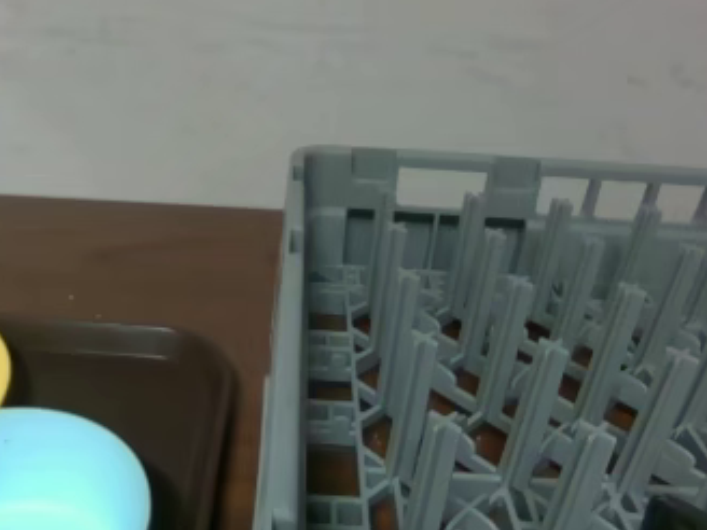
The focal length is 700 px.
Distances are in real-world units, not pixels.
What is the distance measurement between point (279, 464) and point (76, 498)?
127 mm

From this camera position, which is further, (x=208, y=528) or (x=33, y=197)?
(x=33, y=197)

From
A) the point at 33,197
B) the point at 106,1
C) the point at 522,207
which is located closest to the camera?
the point at 522,207

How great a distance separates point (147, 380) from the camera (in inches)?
14.94

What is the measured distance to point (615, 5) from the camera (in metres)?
0.554

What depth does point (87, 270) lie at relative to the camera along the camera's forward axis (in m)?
0.482

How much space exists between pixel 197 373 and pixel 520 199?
0.233 metres

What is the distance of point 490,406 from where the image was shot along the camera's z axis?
0.374m

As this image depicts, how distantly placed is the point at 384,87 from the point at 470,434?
30.5cm

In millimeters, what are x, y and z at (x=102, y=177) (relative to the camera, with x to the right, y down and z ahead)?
(-215, -74, 583)

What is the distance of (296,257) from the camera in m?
0.315

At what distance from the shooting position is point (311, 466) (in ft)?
1.077

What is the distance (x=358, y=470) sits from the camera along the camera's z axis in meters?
0.318

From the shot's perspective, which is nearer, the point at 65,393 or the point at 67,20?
the point at 65,393

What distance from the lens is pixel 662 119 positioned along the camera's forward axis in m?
0.594

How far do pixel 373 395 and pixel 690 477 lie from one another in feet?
0.511

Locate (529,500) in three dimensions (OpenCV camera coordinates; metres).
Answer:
(0.077, 0.106, 0.317)

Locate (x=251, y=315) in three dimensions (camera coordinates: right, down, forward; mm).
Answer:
(-68, 33, 453)

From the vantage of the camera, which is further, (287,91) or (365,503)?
(287,91)

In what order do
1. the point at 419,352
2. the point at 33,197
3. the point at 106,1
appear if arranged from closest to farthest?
the point at 419,352
the point at 106,1
the point at 33,197

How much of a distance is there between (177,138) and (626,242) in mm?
347

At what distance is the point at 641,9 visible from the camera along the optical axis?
0.557 m

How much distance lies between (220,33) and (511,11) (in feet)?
0.719
